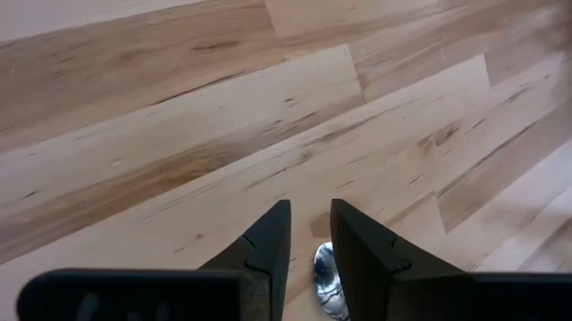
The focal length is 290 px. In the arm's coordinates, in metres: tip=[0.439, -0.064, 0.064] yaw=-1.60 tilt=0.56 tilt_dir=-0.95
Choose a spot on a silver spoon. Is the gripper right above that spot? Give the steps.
Silver spoon: pixel (326, 277)
Where the gripper would land: (254, 194)
Offset right in the picture ≈ 0.050 m
Offset up in the picture ≈ -0.059 m
Picture right, in the arm's axes = (cos(yaw), sin(yaw)) = (cos(-1.60), sin(-1.60)) = (-0.029, -1.000)
Picture up, in the arm's axes = (-sin(yaw), cos(yaw)) = (1.000, -0.029)
Move = offset right × picture right + offset up × picture up = 0.050 × (-0.029, -1.000) + (-0.059) × (1.000, -0.029) = (-0.060, -0.048) m
Target = tip + move = (0.439, -0.064) + (-0.060, -0.048) = (0.379, -0.112) m
Length of the move = √((-0.060)² + (-0.048)²) = 0.077 m
Lined up (within 0.02 m)? 0.077 ≥ 0.02, so no
